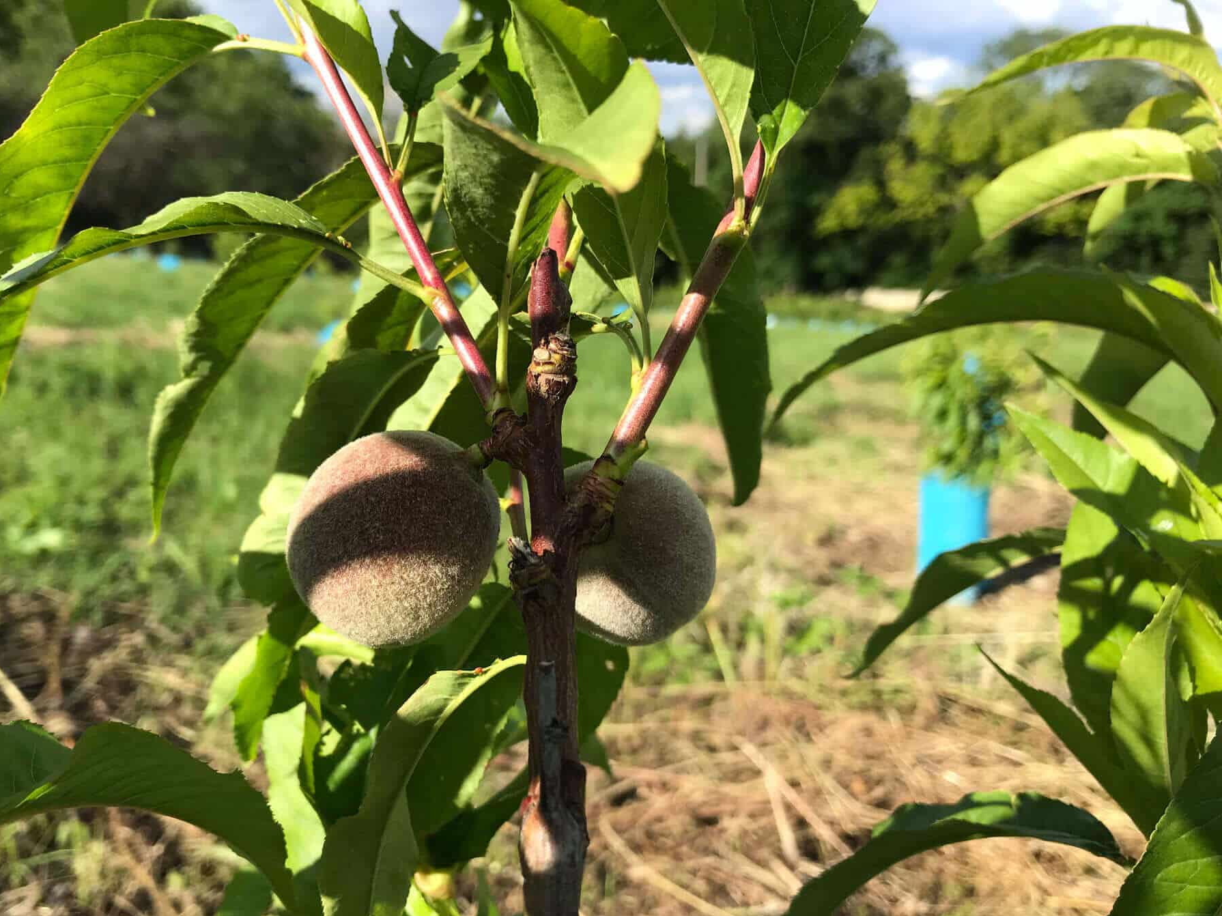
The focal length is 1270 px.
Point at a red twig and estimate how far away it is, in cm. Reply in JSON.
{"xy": [403, 222], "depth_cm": 23.9}
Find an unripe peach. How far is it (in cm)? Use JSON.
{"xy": [392, 536], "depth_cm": 22.8}
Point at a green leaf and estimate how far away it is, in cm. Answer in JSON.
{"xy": [41, 205], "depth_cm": 25.1}
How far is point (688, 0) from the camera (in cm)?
22.1
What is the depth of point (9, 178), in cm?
24.5
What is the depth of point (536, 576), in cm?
21.4
